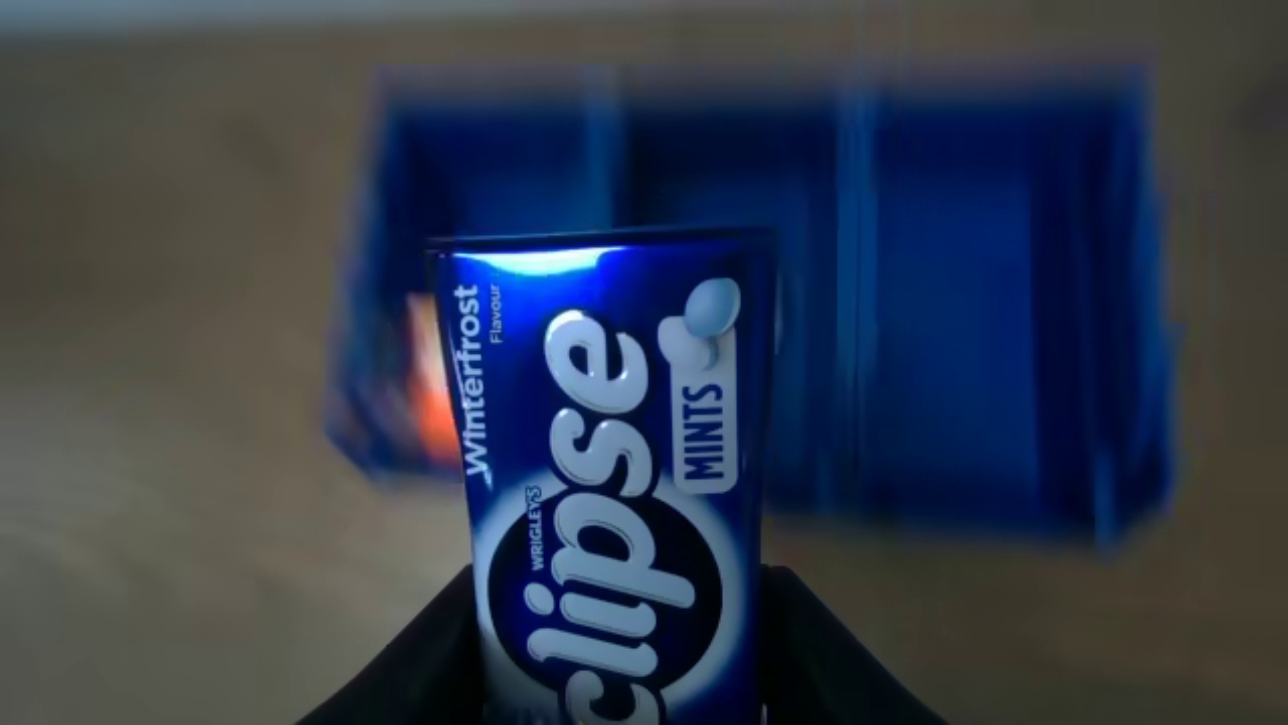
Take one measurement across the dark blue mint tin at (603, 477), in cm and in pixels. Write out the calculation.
Physical size ≈ 3.0 cm
Edges: (465, 477), (761, 477)
Apparent size = 761 − 465 = 296 px
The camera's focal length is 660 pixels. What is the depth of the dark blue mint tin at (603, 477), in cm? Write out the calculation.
Depth = focal length × physical size / apparent size = 660 × 3.0 / 296 = 6.7 cm
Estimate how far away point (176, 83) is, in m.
0.423
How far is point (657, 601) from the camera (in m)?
0.065
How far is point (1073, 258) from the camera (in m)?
0.267
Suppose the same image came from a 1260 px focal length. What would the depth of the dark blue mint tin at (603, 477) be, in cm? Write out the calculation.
Depth = focal length × physical size / apparent size = 1260 × 3.0 / 296 = 12.8 cm
